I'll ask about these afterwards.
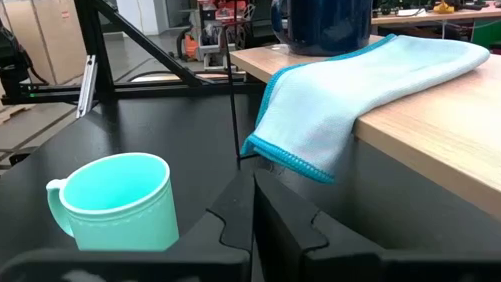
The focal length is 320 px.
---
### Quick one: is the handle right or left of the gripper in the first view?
left

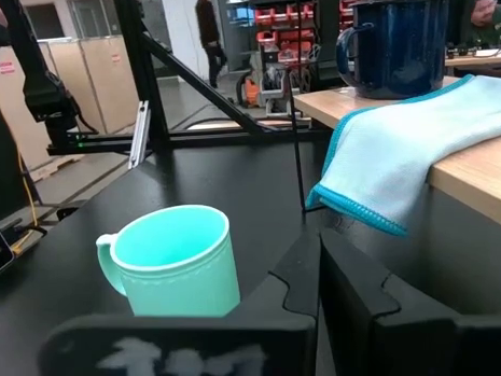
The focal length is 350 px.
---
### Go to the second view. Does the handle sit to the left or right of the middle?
right

